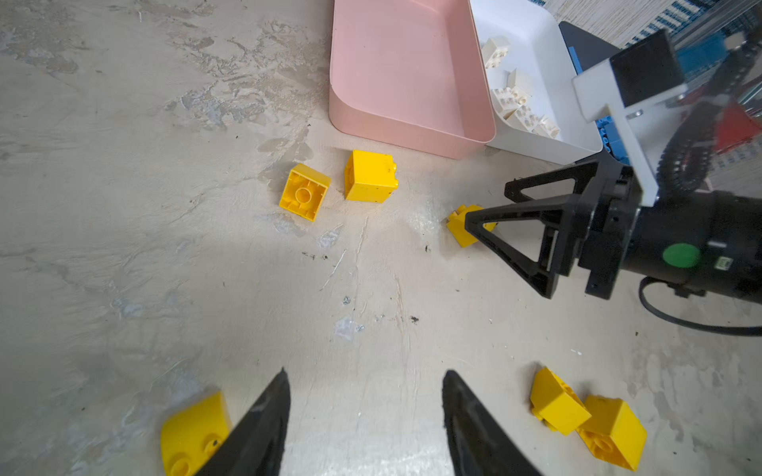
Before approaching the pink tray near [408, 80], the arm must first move 5.8 centimeters to the right and 9.4 centimeters up.
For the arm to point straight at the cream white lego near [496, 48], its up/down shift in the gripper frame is 13.2 centimeters up.
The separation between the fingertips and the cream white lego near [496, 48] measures 43.5 centimeters.
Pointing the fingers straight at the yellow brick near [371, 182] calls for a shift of 0.7 centimeters to the right and 1.9 centimeters up.
